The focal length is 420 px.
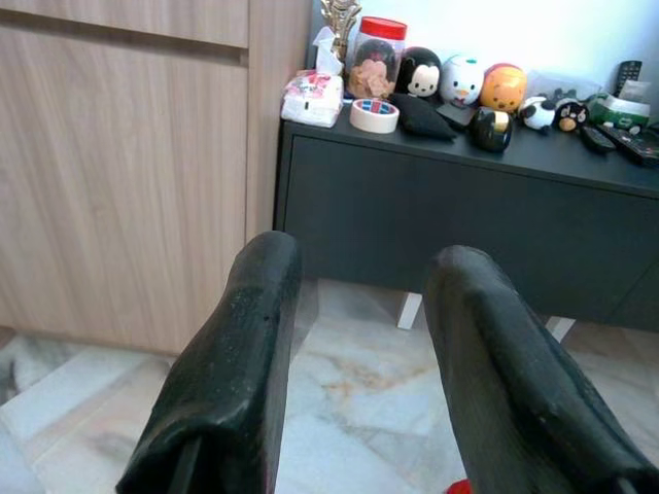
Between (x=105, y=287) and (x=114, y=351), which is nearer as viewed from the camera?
(x=105, y=287)

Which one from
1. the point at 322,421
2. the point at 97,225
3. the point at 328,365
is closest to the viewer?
the point at 97,225

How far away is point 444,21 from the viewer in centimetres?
100.3

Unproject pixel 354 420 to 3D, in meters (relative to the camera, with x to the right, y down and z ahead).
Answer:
(0.046, 0.396, 0.938)

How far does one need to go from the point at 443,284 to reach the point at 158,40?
570 millimetres

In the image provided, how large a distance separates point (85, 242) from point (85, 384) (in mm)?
368

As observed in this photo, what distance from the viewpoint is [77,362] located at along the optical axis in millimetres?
939

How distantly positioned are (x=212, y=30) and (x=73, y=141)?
11.04 inches

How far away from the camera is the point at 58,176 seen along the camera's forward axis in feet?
2.141

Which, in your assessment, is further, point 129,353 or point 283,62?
point 129,353

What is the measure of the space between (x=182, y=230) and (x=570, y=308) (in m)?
0.857

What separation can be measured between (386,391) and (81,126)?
0.831 m

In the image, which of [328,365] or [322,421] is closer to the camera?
[322,421]

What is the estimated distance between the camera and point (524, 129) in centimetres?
94.6

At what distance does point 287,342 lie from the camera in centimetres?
8.5

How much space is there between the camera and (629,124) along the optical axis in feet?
3.415

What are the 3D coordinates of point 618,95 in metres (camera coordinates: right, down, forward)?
(0.710, -0.372, 1.045)

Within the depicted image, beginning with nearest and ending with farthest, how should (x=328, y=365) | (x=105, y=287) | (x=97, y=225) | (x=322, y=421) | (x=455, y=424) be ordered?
(x=455, y=424), (x=97, y=225), (x=105, y=287), (x=322, y=421), (x=328, y=365)

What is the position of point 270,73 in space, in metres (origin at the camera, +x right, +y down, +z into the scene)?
(-0.094, -0.252, 0.618)

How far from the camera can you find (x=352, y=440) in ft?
2.951

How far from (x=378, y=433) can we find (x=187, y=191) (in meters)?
0.655

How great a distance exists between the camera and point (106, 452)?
2.627 feet

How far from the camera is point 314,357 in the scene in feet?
3.481
